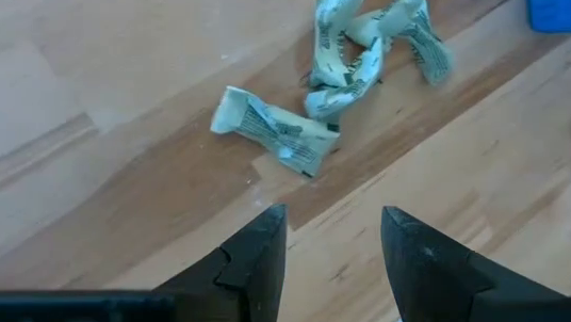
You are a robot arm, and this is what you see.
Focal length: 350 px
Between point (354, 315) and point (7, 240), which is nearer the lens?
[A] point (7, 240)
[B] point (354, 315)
[A] point (7, 240)

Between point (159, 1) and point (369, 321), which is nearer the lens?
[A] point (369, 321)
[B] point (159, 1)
[B] point (159, 1)

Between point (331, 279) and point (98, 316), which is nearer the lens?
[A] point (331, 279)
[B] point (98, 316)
[B] point (98, 316)

